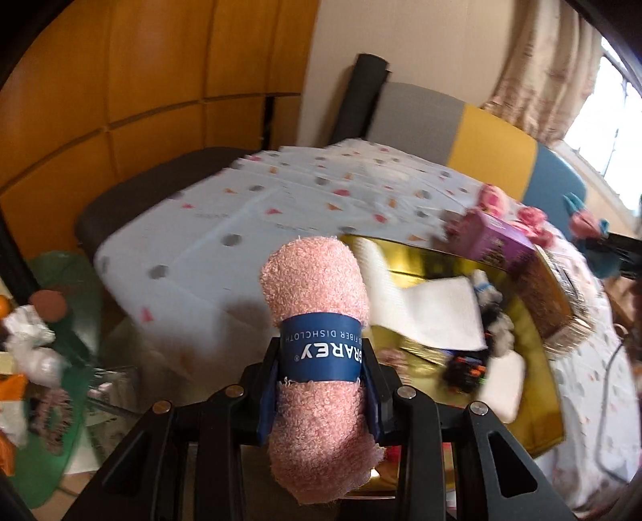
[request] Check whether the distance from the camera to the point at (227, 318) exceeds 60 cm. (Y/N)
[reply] N
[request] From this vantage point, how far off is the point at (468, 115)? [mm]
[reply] 732 mm.
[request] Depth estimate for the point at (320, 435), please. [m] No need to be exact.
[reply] Depth: 0.08 m.
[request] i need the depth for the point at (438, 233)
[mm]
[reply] 436 mm.
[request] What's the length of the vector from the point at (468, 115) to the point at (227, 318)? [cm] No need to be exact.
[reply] I'd say 116 cm.
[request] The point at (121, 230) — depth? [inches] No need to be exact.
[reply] Approximately 13 in.
